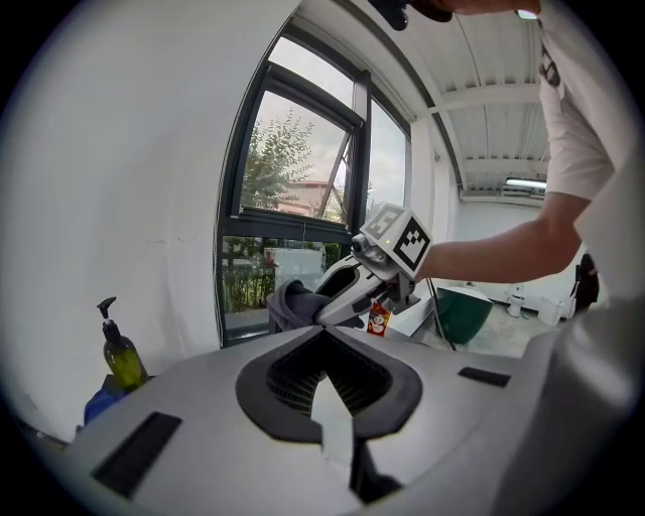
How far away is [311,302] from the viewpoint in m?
0.190

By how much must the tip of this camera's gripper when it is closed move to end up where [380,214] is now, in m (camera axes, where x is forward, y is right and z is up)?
(0.102, 0.078, 0.113)

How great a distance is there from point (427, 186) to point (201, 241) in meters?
1.724

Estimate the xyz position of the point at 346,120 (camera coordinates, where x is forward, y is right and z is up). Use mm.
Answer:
(803, 158, 886)

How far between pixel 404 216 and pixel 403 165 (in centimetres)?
196.3

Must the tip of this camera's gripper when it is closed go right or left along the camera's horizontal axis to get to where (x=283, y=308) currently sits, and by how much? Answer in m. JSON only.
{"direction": "left", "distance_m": 0.053}

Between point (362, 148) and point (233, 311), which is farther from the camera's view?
point (362, 148)

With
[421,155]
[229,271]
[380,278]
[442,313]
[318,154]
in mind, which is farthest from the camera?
[442,313]

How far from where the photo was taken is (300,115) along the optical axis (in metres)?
0.693

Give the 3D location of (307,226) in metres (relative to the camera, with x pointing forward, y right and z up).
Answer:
(0.753, -0.072, 0.143)

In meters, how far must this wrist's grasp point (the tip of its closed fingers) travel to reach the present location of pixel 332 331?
0.012

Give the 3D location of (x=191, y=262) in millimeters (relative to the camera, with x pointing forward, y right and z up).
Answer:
(273, -285, -18)

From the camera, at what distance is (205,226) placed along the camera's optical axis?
0.281 metres

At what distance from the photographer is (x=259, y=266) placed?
784 millimetres

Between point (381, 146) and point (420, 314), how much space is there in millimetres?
1889

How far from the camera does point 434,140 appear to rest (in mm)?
1474

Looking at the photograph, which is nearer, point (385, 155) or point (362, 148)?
point (362, 148)

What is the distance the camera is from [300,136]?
2.384ft

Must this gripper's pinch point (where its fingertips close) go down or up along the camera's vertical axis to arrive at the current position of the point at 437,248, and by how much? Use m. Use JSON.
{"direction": "up", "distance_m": 0.063}

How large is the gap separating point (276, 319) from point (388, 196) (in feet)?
5.219

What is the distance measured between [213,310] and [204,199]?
0.262 metres

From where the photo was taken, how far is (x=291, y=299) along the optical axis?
0.186 m

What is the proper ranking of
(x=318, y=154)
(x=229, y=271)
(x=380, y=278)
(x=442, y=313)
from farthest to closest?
(x=442, y=313) > (x=318, y=154) > (x=229, y=271) > (x=380, y=278)

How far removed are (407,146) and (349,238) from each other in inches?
68.43

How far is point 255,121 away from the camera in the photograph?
0.500 meters

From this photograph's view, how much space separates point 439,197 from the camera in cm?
189.8
